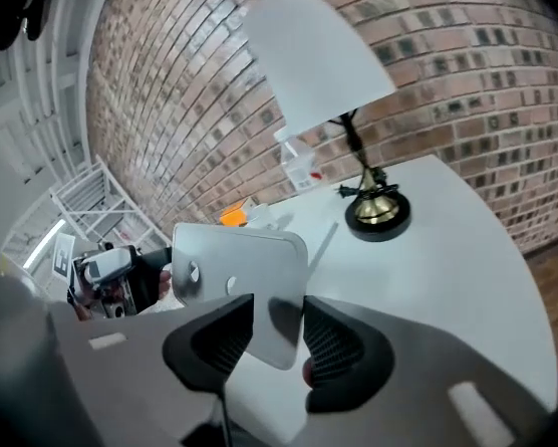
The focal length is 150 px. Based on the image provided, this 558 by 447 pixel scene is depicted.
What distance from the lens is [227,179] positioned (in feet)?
2.047

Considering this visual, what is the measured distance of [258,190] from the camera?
60.9cm

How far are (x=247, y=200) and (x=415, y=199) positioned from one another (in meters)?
0.558

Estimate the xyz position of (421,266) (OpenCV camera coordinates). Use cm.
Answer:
(19.8, 6.0, 16.0)

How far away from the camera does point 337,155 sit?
1.342ft

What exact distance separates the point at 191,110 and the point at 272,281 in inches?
25.91

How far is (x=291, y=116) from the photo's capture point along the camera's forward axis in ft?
0.530

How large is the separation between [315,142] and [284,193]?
0.224 m

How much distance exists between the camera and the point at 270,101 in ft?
1.202

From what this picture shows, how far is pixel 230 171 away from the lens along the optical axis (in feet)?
1.927

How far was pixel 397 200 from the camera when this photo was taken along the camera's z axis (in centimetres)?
23.7

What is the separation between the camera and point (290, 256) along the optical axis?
0.336 ft

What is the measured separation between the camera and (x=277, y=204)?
1.961 feet

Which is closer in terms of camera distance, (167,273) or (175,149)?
(167,273)

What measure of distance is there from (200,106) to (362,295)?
0.695m

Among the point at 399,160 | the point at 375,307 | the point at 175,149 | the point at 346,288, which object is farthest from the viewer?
the point at 175,149

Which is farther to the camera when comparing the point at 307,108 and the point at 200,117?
the point at 200,117

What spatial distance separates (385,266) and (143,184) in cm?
147.3

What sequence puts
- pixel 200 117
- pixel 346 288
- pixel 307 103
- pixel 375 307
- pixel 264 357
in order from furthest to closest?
pixel 200 117 → pixel 346 288 → pixel 375 307 → pixel 307 103 → pixel 264 357

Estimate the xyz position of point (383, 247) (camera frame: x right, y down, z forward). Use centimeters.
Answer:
(17.3, 4.0, 21.9)

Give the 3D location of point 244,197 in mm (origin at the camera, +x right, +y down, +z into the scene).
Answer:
(-155, -117, 663)

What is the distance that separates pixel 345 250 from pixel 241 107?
1.619 feet
